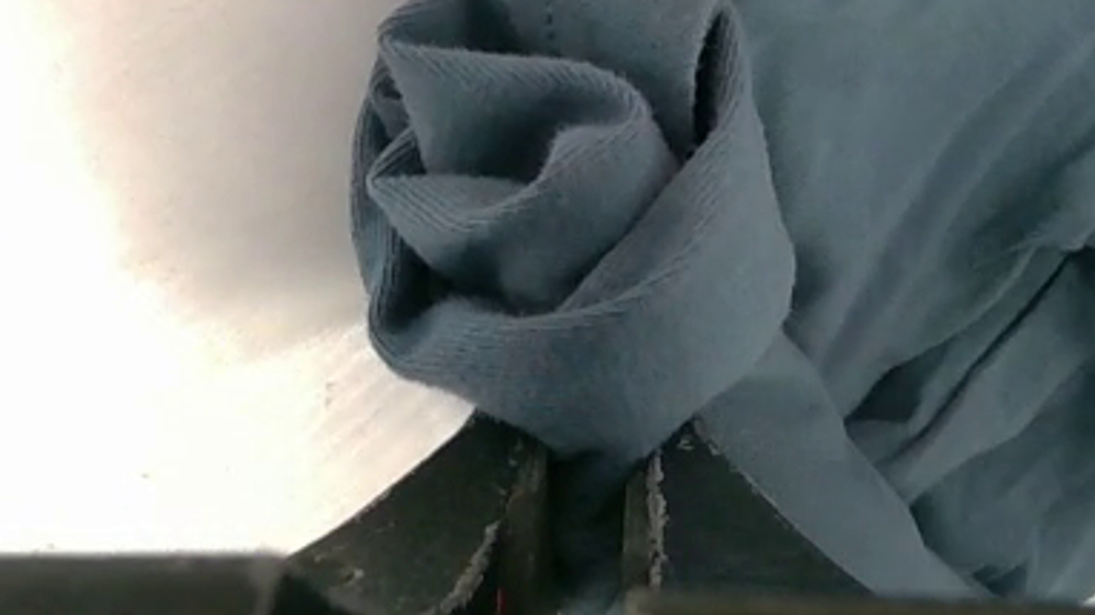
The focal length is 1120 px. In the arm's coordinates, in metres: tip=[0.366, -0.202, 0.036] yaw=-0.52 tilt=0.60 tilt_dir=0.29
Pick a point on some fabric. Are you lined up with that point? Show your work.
Fabric: pixel (1007, 90)
Where the gripper would land if lowered vertically: (562, 308)
Gap right in the picture ~ 0.073 m
Gap up in the picture ~ 0.026 m
Picture right, in the arm's axes = (cos(yaw), sin(yaw)) = (cos(-0.52), sin(-0.52)) = (0.868, -0.497)
Picture up, in the arm's axes = (-sin(yaw), cos(yaw)) = (0.497, 0.868)
Move = gap right * picture right + gap up * picture up = 0.073 * (0.868, -0.497) + 0.026 * (0.497, 0.868) = (0.076, -0.014) m
Target = tip + move = (0.366, -0.202) + (0.076, -0.014) = (0.442, -0.216) m
Length of the move = sqrt(0.076**2 + (-0.014)**2) = 0.077 m
Lined up (within 0.02 m)? 0.077 >= 0.02, so no
